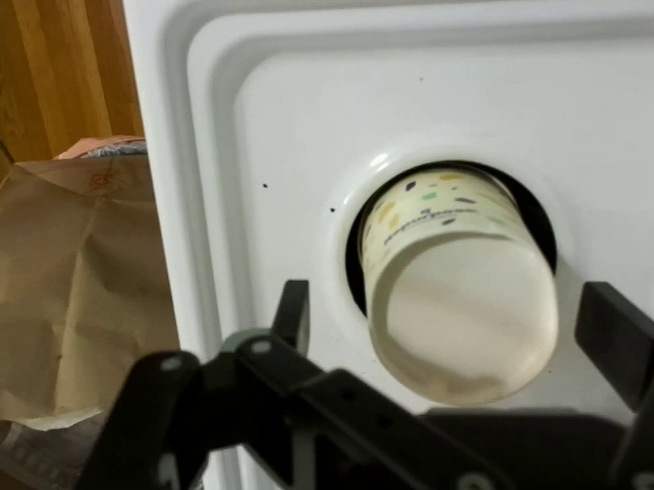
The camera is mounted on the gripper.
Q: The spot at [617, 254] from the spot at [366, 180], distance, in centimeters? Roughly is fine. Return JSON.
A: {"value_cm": 12}
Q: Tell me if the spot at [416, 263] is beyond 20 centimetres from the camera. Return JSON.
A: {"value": false}
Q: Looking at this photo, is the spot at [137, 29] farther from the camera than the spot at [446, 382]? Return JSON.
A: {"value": true}
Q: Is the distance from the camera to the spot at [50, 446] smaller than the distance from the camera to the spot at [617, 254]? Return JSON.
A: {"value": false}
